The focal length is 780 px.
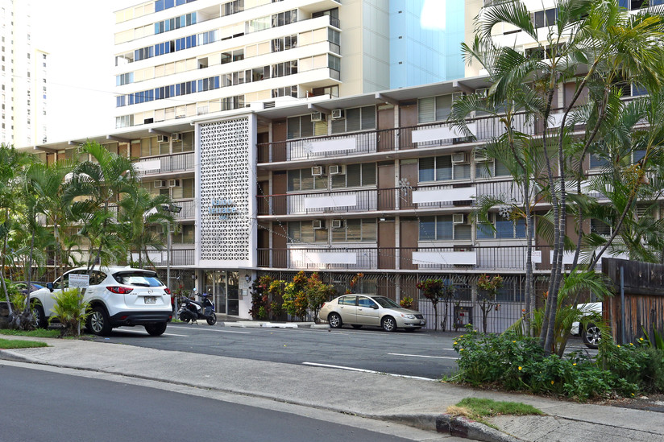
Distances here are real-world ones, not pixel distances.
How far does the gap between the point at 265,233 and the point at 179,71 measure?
33.9m

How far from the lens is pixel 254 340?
19.4 metres

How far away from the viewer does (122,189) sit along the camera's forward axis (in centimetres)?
2774

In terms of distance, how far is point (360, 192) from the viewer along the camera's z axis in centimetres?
3717

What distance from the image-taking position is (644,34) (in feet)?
35.4

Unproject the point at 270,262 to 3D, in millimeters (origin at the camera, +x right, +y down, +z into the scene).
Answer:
(-3147, 2138, 40106)

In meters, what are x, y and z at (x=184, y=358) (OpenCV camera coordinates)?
(-2.74, 2.56, 14.71)

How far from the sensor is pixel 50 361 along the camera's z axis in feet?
48.6

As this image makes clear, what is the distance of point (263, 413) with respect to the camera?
9964mm

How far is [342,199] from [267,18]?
101 ft

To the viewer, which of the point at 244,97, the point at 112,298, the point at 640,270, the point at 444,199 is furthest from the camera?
the point at 244,97

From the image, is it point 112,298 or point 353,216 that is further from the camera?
point 353,216

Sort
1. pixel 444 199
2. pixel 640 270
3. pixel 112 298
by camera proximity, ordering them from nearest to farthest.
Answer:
pixel 640 270 < pixel 112 298 < pixel 444 199

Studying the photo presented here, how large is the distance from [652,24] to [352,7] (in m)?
51.7

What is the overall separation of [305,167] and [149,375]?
27048 mm

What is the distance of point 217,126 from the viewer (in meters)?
41.4

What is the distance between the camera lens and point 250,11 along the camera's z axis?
6425 centimetres

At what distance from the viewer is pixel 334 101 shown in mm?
37030

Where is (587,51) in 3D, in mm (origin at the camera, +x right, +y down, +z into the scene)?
(3843, -2554, 11540)

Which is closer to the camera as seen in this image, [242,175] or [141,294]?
[141,294]

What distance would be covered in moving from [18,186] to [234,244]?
19724mm

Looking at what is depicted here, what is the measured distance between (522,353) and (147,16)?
67575 mm

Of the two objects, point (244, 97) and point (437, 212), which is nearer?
point (437, 212)
